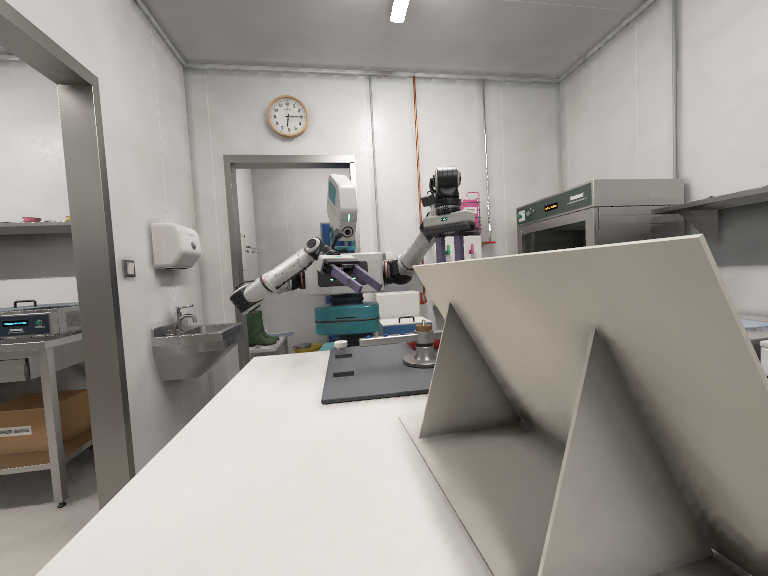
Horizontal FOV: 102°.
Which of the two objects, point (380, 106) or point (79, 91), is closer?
point (79, 91)

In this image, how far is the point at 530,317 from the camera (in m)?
0.306

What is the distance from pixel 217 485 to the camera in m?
0.394

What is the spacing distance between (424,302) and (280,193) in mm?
2693

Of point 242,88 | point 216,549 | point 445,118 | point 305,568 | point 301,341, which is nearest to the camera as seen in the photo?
point 305,568

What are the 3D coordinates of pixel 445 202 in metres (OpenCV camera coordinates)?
(0.156, -0.217, 0.795)

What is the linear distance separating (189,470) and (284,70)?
2.732 metres

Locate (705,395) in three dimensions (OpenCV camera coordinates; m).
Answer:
(0.190, 0.064, 0.186)

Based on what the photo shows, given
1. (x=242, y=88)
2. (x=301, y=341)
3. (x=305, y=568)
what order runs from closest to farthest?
(x=305, y=568), (x=242, y=88), (x=301, y=341)

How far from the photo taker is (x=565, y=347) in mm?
284

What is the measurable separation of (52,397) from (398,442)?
2141mm

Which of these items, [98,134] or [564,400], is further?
[98,134]

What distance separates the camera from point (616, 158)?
2227mm

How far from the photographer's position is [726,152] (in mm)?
1609

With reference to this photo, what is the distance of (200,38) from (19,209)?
1.704m

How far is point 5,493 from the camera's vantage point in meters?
1.814

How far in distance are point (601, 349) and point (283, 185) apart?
439.3 cm

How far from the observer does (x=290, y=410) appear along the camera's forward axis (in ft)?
1.988

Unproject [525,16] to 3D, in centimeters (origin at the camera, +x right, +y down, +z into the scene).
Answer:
(90.3, -173.3, 200.2)

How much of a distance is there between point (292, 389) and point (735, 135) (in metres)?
2.364

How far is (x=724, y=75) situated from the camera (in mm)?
1598

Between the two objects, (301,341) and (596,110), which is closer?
(596,110)

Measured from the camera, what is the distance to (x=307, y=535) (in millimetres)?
311
